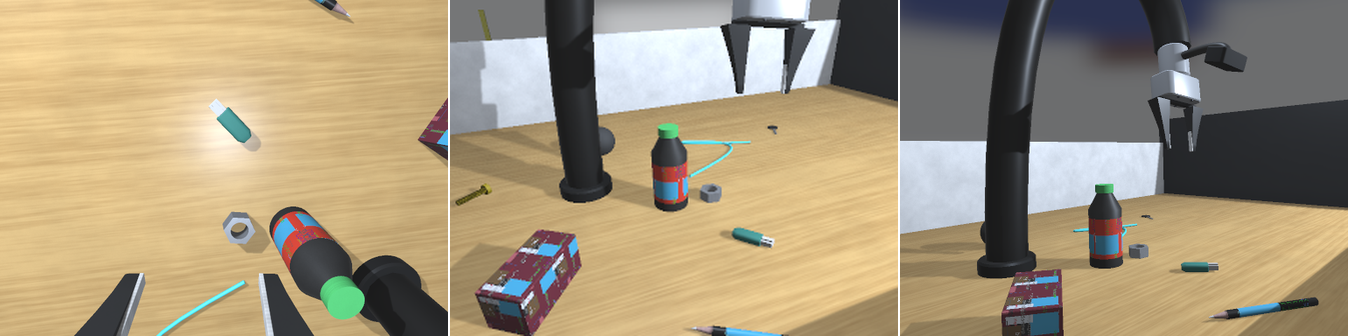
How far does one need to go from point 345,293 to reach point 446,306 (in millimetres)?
307

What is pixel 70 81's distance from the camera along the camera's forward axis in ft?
0.906

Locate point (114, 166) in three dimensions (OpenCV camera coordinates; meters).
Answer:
(-0.120, -0.002, 0.301)

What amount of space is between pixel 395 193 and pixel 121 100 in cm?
34.1

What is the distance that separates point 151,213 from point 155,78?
150mm

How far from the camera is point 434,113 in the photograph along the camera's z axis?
320 mm

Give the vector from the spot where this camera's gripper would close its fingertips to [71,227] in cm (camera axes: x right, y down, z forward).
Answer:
(-16.3, 1.4, 17.9)

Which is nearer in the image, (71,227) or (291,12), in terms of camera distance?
(291,12)

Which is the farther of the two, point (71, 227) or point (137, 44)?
point (71, 227)

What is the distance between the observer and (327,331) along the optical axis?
384 millimetres

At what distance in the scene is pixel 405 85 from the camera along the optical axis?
308mm

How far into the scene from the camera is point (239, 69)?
0.288m

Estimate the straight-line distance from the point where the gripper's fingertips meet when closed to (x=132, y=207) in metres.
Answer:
0.202

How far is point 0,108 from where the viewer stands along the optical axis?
0.906 feet

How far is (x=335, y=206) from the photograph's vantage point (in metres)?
0.337

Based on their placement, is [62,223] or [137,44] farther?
[62,223]

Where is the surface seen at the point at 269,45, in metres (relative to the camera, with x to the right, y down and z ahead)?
(0.047, -0.127, 0.285)

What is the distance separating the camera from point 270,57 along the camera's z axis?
0.945 feet

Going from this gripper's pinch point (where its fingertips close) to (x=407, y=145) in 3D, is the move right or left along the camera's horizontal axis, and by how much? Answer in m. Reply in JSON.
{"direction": "right", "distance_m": 0.230}

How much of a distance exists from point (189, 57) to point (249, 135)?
0.101 metres

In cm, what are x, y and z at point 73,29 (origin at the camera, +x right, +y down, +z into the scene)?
(-14.6, -13.4, 26.5)

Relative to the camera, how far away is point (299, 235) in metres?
0.271

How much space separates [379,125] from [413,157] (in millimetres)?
62

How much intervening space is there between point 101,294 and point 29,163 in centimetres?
17.6
